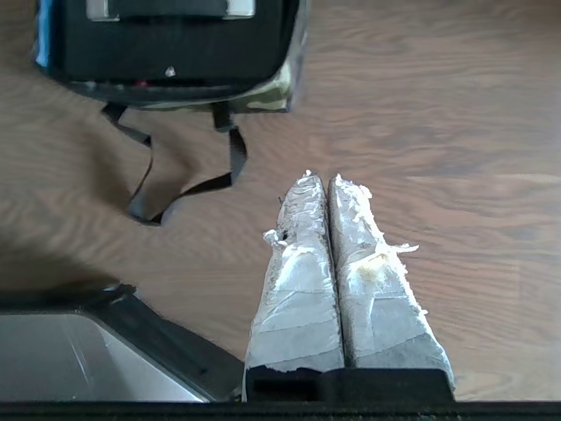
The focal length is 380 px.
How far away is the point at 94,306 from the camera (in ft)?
1.22

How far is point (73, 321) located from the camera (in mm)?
359

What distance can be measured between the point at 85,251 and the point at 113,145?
18.0 cm

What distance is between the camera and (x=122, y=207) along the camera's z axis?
61.8cm

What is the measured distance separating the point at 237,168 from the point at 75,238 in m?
0.30

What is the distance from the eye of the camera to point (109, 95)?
17.73 inches

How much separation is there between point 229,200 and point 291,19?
280 millimetres

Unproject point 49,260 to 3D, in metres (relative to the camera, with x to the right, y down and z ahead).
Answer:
(-0.384, 0.084, 0.636)

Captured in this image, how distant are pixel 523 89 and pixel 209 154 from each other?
0.48 metres

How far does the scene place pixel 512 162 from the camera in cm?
55.3

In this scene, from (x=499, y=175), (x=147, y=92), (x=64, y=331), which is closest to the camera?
(x=64, y=331)

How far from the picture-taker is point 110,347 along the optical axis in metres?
0.36

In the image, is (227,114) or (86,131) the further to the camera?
(86,131)

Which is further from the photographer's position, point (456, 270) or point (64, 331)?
point (456, 270)

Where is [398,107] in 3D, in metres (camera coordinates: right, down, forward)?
(0.179, -0.155, 0.566)

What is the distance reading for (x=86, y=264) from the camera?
24.82 inches

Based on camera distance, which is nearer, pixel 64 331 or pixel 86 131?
pixel 64 331

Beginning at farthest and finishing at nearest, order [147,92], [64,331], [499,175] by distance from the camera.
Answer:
[499,175]
[147,92]
[64,331]

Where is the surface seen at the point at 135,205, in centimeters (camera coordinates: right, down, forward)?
(-23.0, -0.7, 60.7)

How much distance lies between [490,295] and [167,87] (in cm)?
54.5

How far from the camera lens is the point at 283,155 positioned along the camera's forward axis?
587 millimetres

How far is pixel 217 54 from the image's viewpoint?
1.464 ft
